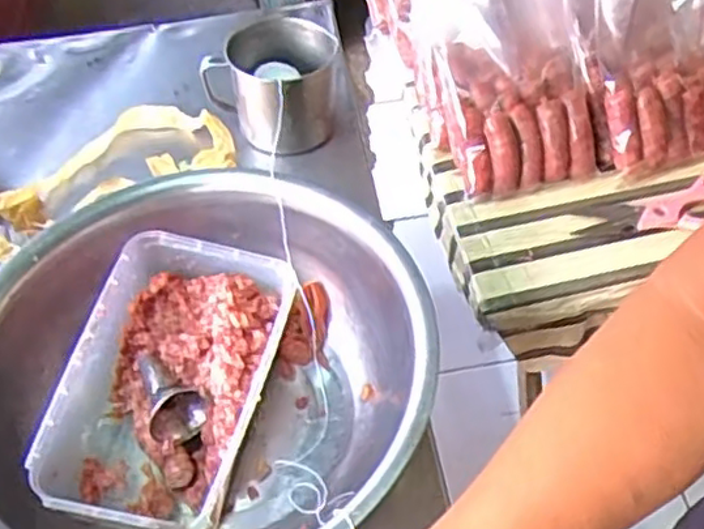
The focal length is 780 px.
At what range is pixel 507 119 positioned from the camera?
0.728 meters

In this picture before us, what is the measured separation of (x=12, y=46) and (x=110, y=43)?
129mm

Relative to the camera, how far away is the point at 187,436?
67.2 cm

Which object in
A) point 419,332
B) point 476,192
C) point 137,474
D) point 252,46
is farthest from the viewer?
point 252,46

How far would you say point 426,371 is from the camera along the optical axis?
1.909 ft

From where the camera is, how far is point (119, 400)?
70.1 centimetres

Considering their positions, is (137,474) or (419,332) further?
(137,474)

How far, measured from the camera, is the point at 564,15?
2.524 feet

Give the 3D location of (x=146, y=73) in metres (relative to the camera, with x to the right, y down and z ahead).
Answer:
(-0.264, -0.246, 1.038)

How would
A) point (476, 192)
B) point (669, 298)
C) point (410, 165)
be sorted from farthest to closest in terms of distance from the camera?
point (410, 165), point (476, 192), point (669, 298)

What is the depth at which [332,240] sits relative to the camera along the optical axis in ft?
2.352

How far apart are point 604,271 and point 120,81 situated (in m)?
0.658

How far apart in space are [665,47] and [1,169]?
2.416 ft

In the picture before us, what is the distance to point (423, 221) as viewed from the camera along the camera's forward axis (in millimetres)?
1615

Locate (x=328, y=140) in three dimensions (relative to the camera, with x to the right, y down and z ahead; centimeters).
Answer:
(-2.7, -14.4, 92.1)

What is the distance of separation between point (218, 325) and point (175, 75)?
45.7 centimetres

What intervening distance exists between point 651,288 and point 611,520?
0.372 feet

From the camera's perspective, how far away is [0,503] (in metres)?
0.601

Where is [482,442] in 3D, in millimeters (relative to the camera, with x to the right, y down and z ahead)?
(238, 323, 1404)

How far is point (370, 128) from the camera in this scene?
1859 millimetres

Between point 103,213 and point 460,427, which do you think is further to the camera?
point 460,427

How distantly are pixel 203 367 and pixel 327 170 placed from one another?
313mm

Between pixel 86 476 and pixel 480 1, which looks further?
pixel 480 1
